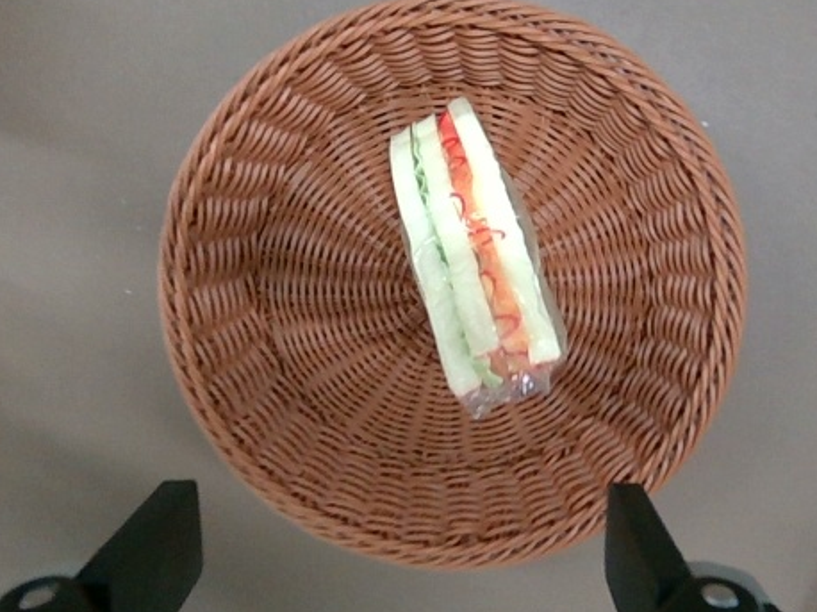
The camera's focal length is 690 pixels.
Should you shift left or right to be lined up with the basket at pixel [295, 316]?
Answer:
Left
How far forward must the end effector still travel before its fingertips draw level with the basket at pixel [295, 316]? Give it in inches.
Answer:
About 9.0in
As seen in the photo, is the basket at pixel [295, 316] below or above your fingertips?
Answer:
Above
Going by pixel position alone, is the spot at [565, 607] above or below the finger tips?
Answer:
Below
